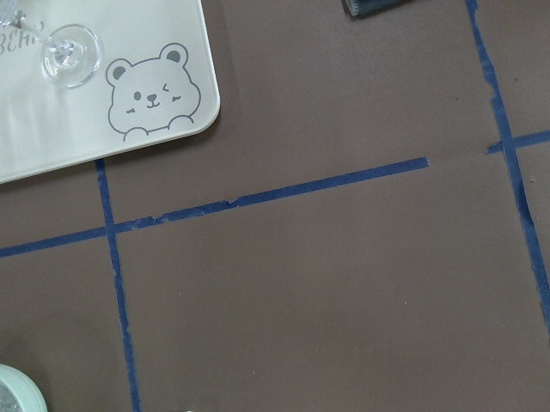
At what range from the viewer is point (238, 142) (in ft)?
1.322

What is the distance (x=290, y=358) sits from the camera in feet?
1.245

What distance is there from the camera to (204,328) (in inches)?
15.51

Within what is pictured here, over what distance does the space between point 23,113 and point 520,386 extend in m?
0.568

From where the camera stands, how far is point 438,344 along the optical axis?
361 mm

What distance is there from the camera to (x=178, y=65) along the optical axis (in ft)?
1.367

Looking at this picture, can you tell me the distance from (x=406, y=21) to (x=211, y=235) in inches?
11.23

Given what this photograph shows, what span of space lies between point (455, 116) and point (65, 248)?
1.364ft

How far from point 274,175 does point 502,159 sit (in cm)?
21.2

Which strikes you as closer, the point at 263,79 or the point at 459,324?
the point at 459,324

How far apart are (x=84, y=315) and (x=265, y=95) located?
0.966 feet

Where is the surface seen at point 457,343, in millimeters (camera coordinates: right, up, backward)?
(164, -126, -359)

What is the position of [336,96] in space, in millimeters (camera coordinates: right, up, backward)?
(59, 107, -392)

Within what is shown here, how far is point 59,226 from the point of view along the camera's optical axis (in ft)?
1.395

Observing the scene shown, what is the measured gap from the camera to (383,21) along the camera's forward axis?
1.282 feet

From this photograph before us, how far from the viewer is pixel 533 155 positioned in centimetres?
36.1

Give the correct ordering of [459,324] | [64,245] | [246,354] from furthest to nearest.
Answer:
[64,245] → [246,354] → [459,324]

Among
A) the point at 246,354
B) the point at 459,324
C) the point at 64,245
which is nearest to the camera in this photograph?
the point at 459,324

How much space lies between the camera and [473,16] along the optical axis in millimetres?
378

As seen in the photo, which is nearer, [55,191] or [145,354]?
[145,354]

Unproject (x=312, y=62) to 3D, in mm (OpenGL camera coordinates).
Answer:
(36, 143, -398)

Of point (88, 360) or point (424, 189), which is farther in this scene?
point (88, 360)

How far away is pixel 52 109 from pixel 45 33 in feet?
0.298
